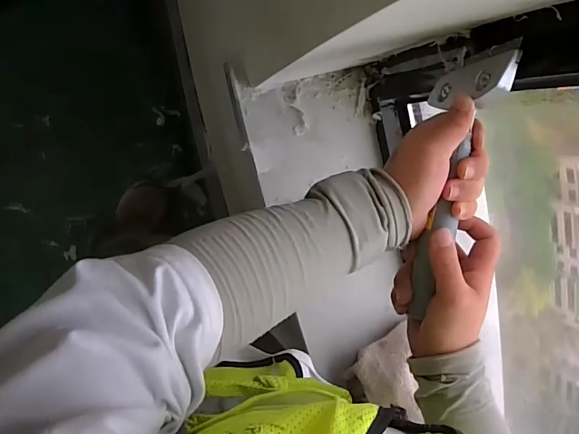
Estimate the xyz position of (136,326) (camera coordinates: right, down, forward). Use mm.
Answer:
(-76, 52, 210)

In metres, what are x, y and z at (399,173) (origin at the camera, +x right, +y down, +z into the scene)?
(0.076, -0.031, 0.311)

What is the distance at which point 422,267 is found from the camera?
34.1cm

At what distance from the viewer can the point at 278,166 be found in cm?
50.3

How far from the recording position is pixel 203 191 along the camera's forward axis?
1105 millimetres

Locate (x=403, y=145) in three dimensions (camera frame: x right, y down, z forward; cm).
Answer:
(8.2, -5.3, 32.5)

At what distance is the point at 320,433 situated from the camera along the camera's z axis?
0.656 feet

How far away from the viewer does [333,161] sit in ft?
1.69

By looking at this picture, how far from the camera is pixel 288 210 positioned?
11.63 inches

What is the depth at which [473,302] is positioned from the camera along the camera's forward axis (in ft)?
1.02

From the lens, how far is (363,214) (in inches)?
11.89

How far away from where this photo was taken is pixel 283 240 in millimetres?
279
